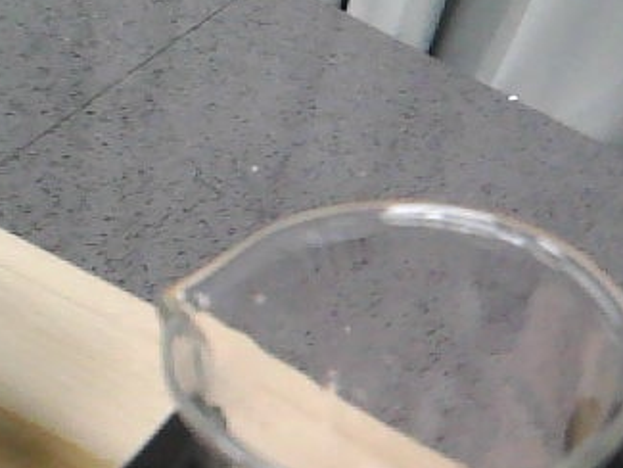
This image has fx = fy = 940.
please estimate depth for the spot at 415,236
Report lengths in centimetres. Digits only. 11.6
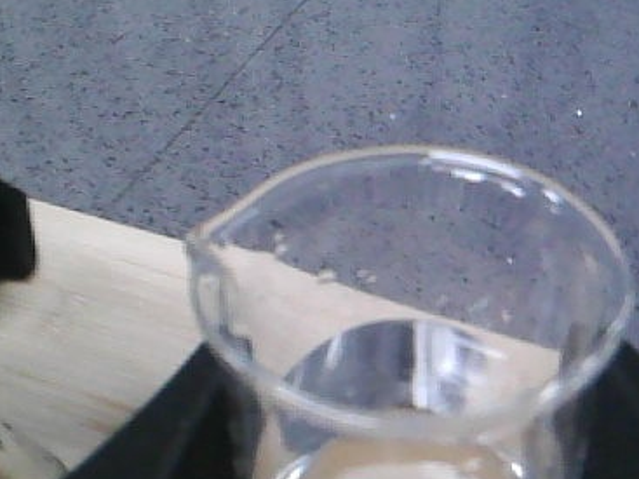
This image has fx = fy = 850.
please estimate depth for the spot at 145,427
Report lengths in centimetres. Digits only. 9.4
